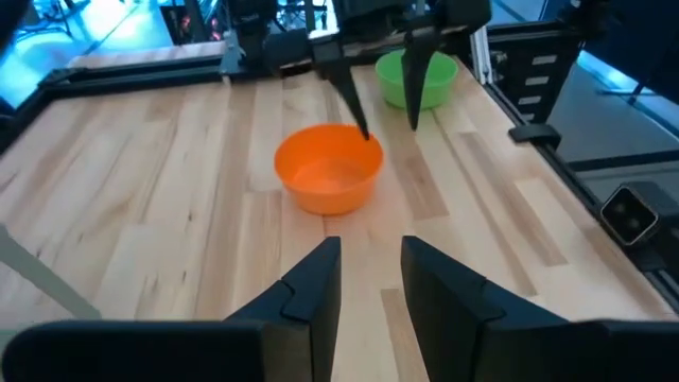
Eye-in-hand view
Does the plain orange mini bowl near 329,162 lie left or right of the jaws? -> left
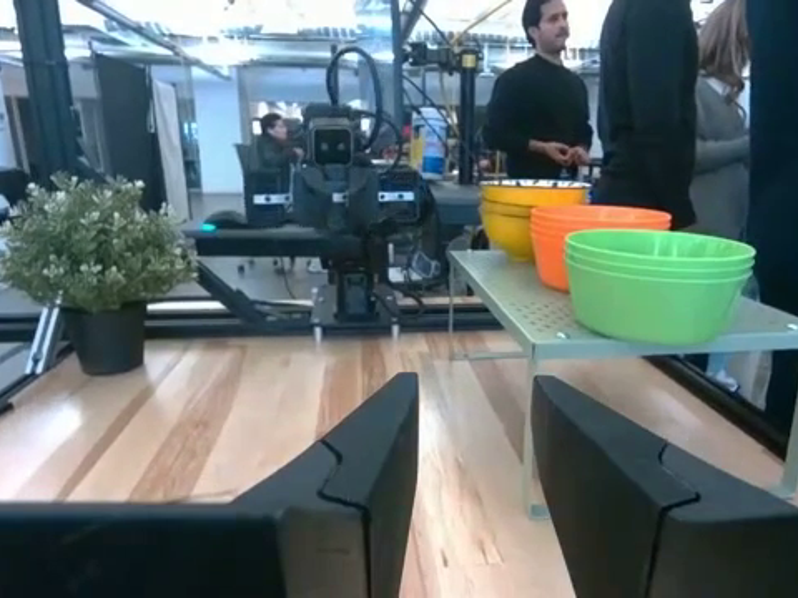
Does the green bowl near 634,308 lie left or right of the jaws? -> right
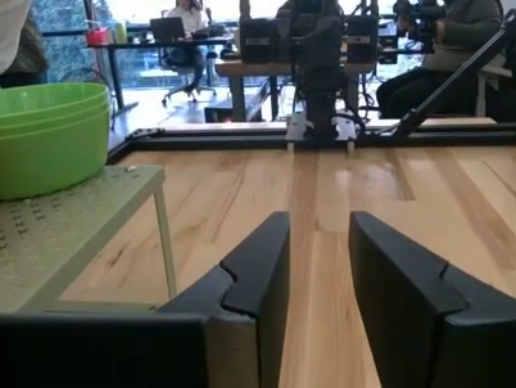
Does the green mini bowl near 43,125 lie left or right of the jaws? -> left
